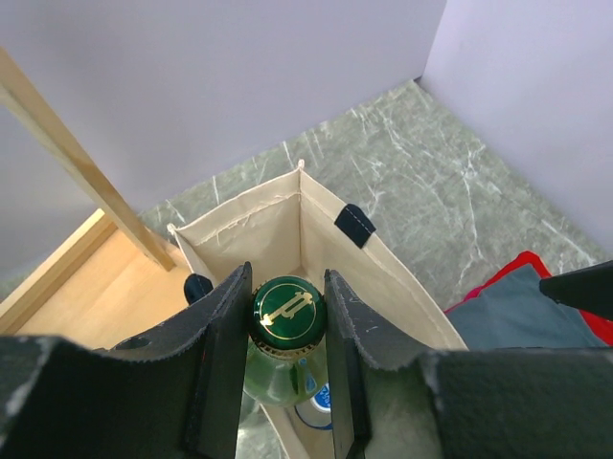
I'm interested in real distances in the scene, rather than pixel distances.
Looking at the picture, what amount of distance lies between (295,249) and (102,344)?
0.312m

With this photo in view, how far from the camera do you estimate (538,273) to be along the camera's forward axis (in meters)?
0.541

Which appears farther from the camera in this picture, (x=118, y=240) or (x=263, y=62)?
(x=118, y=240)

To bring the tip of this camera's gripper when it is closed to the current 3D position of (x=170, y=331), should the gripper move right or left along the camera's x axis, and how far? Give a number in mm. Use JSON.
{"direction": "left", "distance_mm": 23}

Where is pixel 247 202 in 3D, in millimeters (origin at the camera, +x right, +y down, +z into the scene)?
(-56, -29, 367)

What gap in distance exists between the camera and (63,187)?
0.528 m

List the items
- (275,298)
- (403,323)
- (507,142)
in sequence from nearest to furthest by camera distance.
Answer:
(275,298) → (403,323) → (507,142)

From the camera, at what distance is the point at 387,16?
24.61 inches

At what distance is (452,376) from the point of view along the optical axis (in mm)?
34

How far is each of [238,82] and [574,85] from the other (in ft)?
1.670

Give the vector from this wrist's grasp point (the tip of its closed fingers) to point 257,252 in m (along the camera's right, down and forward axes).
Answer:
(-0.049, 0.006, 0.279)

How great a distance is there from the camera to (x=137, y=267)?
1.934ft

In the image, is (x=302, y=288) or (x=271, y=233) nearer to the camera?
(x=302, y=288)

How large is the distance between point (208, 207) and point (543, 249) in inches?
22.49

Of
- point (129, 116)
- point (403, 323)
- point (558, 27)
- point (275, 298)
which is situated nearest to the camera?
point (275, 298)

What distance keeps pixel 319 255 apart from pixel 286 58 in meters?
0.315

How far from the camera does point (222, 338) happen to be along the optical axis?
0.079m

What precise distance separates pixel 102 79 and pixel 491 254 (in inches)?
24.18

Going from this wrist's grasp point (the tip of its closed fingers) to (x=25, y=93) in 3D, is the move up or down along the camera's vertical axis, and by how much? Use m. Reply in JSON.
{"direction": "up", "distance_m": 0.121}

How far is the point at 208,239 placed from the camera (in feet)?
1.205

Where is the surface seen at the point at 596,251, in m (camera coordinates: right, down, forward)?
(0.487, 0.032, 0.620)

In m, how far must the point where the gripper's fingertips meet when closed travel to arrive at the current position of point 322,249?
0.300

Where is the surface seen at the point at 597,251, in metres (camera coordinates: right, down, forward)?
(0.488, 0.034, 0.619)

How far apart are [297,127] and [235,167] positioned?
14.2 centimetres

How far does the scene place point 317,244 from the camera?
454 mm

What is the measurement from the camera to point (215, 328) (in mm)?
86

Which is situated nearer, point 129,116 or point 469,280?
point 129,116
